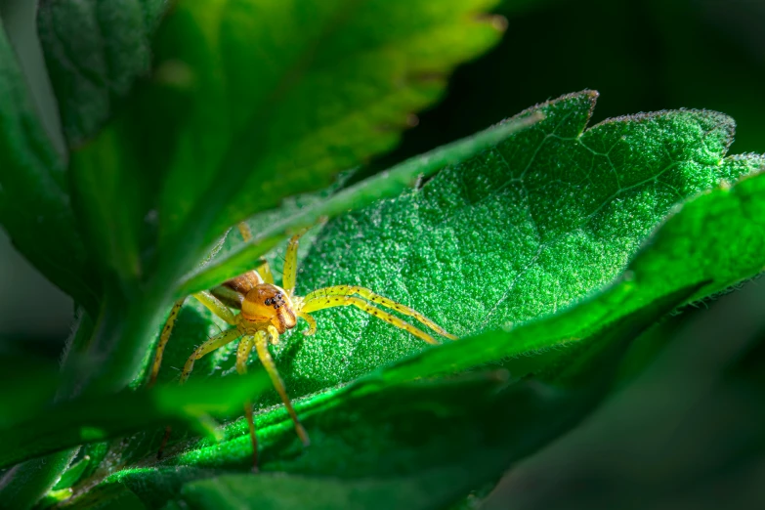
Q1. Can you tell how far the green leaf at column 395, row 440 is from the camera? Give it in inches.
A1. 3.4 in

